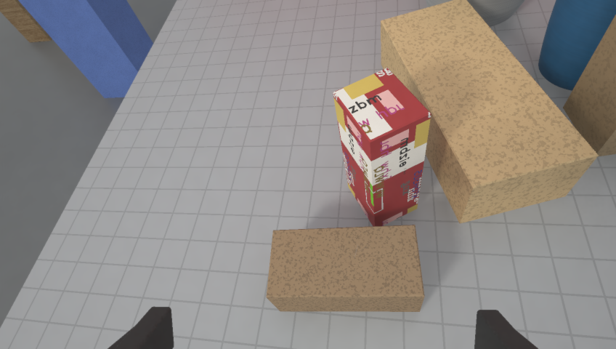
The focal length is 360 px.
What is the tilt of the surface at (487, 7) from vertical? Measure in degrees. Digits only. 14
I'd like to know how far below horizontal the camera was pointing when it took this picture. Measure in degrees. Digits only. 55
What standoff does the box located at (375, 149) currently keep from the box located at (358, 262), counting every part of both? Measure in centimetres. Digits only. 1.3
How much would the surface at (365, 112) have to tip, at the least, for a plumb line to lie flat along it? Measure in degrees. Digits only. 90
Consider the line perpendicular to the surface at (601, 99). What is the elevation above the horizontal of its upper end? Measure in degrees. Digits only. 0
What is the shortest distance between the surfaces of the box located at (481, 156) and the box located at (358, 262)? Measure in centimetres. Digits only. 3.6
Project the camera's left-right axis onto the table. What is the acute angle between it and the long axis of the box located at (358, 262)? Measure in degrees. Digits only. 2
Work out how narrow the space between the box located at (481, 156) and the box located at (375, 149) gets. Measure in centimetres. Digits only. 2.3
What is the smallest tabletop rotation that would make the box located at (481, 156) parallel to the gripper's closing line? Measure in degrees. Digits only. 78
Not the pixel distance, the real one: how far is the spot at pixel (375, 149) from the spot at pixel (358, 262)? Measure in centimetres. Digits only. 6.9
